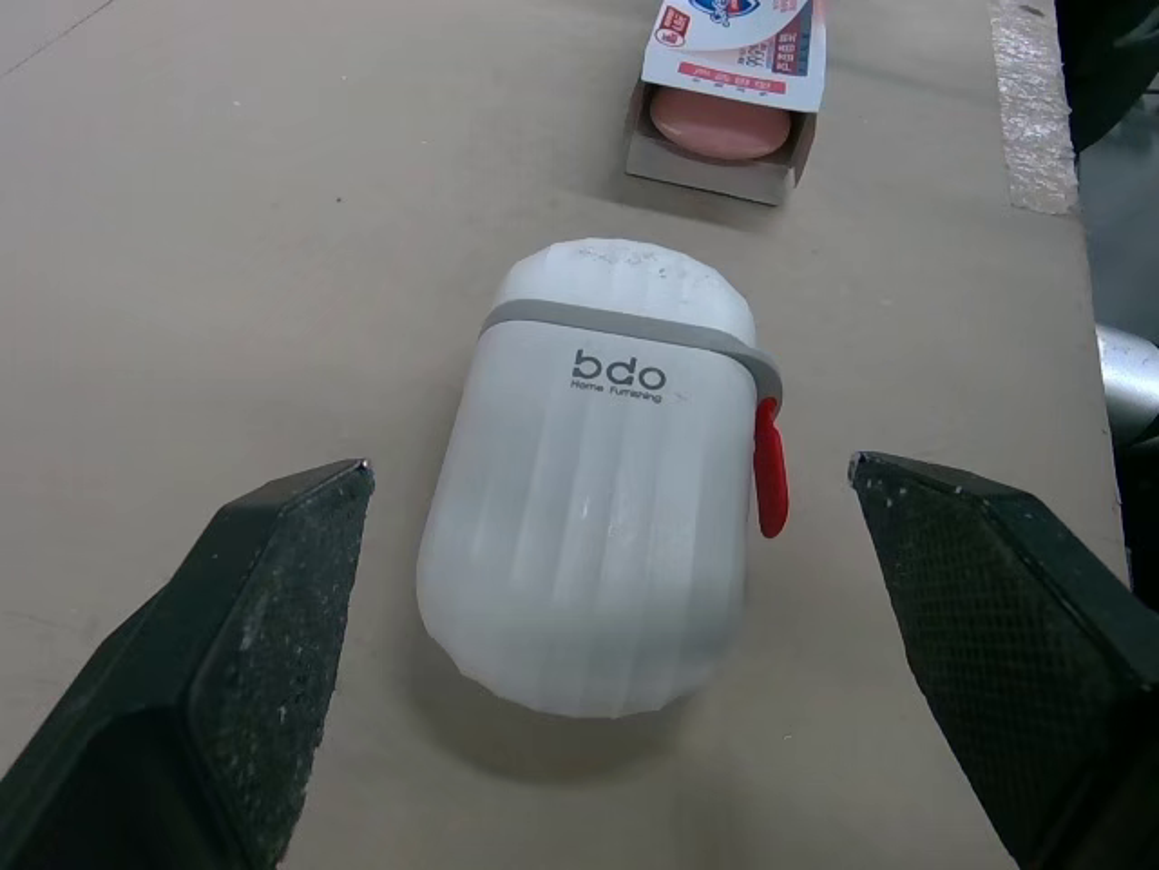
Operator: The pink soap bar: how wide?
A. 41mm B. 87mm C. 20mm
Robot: C.
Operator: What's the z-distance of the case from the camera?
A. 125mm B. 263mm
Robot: A.
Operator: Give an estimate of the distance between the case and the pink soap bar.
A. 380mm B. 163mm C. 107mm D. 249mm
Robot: B.
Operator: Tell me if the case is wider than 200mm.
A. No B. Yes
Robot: A.
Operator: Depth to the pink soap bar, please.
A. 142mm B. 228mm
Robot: B.
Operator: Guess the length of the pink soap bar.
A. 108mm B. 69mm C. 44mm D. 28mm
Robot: C.
